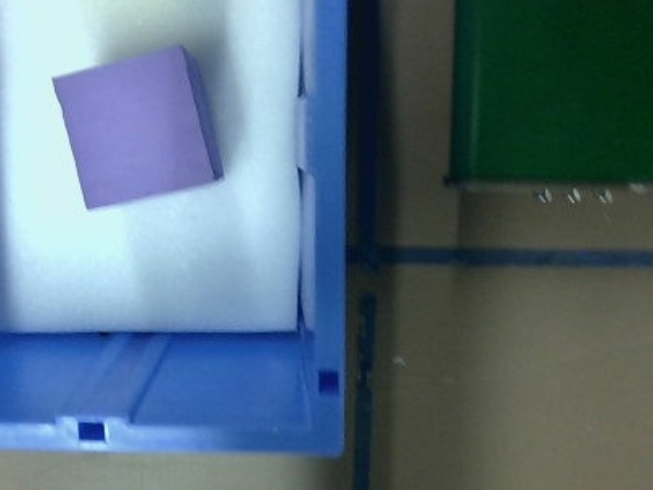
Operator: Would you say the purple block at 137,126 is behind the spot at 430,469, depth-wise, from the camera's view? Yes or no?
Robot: No.
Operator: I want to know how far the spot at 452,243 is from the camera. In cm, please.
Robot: 42.9
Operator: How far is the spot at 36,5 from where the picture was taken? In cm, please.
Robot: 36.6
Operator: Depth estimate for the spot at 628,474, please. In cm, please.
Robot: 45.4
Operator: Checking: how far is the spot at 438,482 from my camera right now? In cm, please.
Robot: 44.9
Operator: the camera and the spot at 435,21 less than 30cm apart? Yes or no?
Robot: No.
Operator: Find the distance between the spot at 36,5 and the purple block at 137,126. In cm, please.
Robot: 10.3
